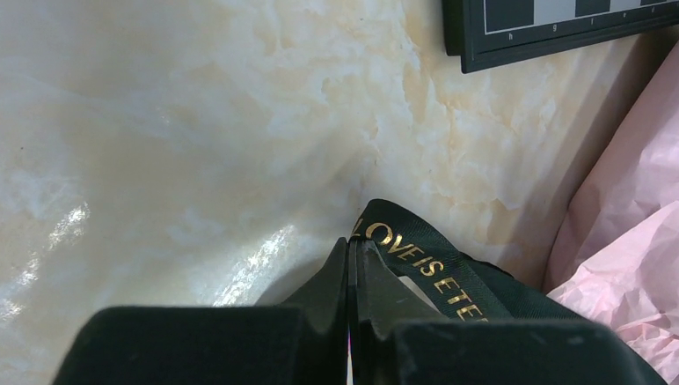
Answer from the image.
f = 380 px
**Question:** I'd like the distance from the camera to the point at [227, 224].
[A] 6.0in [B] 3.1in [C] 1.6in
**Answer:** A

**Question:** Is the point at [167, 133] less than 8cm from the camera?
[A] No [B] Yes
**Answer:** A

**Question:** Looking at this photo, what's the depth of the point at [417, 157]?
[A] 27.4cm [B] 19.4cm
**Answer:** B

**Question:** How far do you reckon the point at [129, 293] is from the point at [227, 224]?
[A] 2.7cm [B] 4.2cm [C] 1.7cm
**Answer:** B

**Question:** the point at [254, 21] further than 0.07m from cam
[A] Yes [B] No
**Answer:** A

